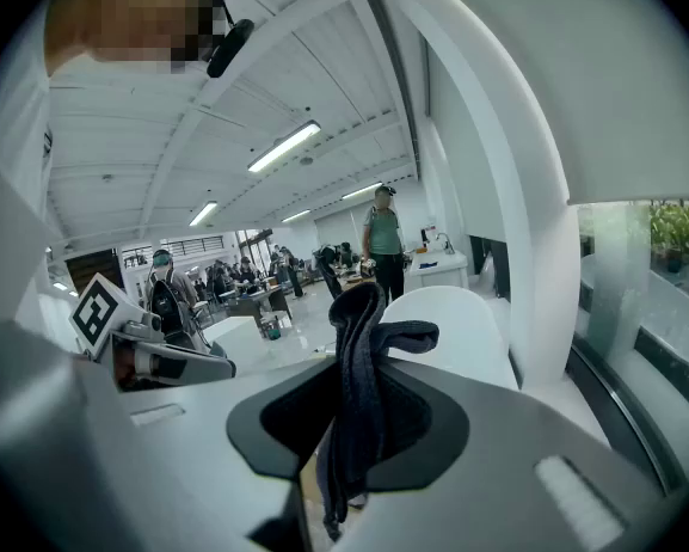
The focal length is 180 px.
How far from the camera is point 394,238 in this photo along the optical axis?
221.9 centimetres

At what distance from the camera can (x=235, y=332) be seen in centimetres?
213.8

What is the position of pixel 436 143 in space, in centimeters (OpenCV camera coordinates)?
(117.6, -169.9, 183.6)

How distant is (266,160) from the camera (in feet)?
7.233

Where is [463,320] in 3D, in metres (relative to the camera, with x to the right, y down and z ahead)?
(0.803, 0.310, 1.067)

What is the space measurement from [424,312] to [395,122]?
276.0 cm

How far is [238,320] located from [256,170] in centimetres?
227.4

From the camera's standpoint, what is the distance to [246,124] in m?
1.712

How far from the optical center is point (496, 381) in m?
0.618

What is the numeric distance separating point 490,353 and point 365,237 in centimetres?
183.4

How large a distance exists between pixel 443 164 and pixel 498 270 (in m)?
1.511

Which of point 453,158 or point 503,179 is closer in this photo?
point 503,179

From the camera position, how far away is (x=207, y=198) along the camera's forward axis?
10.782 feet

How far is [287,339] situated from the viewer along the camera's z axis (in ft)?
9.454

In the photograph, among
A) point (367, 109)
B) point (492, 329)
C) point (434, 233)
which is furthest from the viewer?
point (434, 233)

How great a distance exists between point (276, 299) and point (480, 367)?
145.44 inches

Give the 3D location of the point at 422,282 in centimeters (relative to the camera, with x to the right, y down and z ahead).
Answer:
(71.5, 6.4, 158.2)

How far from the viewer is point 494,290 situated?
1374 millimetres

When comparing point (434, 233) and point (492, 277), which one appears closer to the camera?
point (492, 277)

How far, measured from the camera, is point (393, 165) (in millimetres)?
4046

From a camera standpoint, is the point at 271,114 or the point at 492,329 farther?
the point at 271,114

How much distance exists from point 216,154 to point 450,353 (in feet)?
12.121

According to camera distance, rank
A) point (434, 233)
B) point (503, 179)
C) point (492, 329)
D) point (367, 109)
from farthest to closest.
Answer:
1. point (434, 233)
2. point (367, 109)
3. point (492, 329)
4. point (503, 179)
